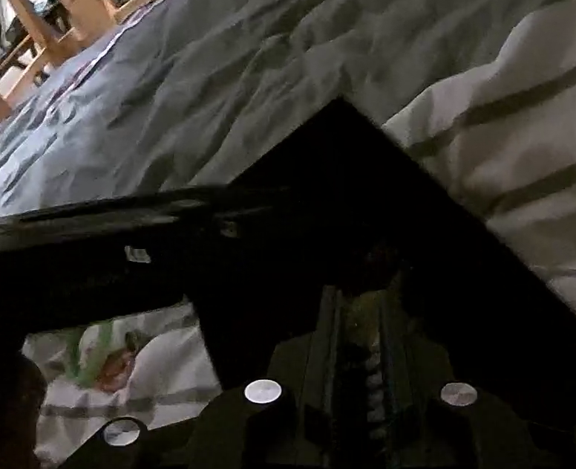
Where along the depth axis is point (399, 127), counting from the camera?
A. 25.3 centimeters
B. 41.2 centimeters
C. 9.5 centimeters
D. 15.5 centimeters
Answer: A
How far away from the viewer does point (575, 56) sit?
A. 19.2 centimeters
B. 29.4 centimeters
Answer: A
Less than 70 centimeters from the camera: is that where point (47, 418) is?
A. Yes
B. No
Answer: A
How far is point (87, 188) from me, looking through this camera?
A. 15.2 centimeters
B. 48.0 centimeters
C. 27.0 centimeters
D. 8.6 centimeters
Answer: B
So how far is point (147, 366) from point (299, 449)?
A. 100.7 centimeters
B. 25.8 centimeters
C. 51.0 centimeters
D. 199.0 centimeters
Answer: B
Estimate the distance from the camera to point (147, 366).
A. 30.3 centimeters
B. 16.1 centimeters
Answer: A
Estimate depth: point (166, 39).
A. 27.2 centimeters
B. 58.7 centimeters
C. 12.6 centimeters
D. 126.9 centimeters
Answer: B
I'd like the distance from the camera to point (299, 449).
A. 2.6 centimeters
B. 4.3 centimeters
C. 7.2 centimeters
Answer: C
